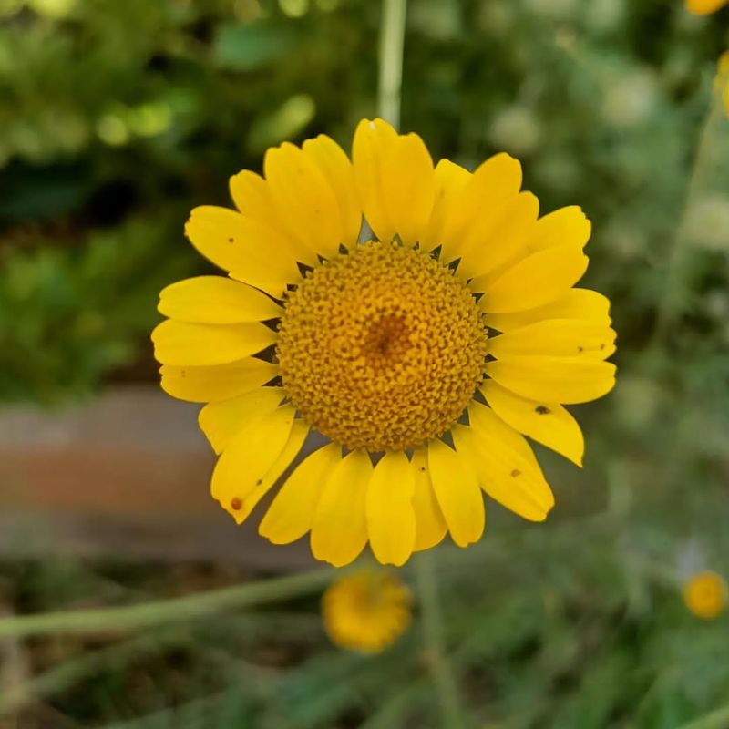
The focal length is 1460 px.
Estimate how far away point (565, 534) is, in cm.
17.7
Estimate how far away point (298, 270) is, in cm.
12.1
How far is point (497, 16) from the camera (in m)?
0.157
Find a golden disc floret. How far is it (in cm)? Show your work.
Location: (381, 346)
Endpoints: (281, 370), (483, 324)
Size in pixels = sqrt((483 - 281)**2 + (370 - 324)**2) = 207 px
Real size ~ 1.7 cm
Depth = focal length * real size / size in pixels = 1460 * 1.7 / 207 = 12.0 cm
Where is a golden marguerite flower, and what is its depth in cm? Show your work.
Location: (385, 342)
Endpoints: (152, 338), (611, 345)
Size in pixels = sqrt((611 - 152)**2 + (345 - 338)**2) = 459 px
Real size ~ 3.7 cm
Depth = focal length * real size / size in pixels = 1460 * 3.7 / 459 = 11.8 cm
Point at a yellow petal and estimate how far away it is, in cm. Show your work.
Location: (554, 378)
Endpoints: (486, 372), (614, 382)
Size in pixels = sqrt((614 - 486)**2 + (382 - 372)**2) = 128 px
Real size ~ 1.0 cm
Depth = focal length * real size / size in pixels = 1460 * 1.0 / 128 = 11.4 cm
